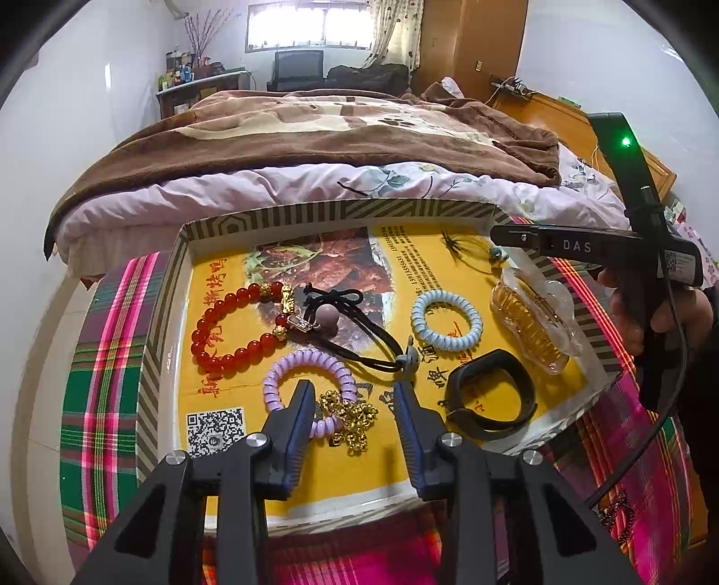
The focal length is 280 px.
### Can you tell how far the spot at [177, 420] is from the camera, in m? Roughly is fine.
About 0.13 m

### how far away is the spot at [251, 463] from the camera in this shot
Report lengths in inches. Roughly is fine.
About 3 in

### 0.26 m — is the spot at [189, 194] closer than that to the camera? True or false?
False

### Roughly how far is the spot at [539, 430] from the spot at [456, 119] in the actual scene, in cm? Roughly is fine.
About 163 cm

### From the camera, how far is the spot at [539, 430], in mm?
About 147 mm

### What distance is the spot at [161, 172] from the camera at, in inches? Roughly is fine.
About 16 in

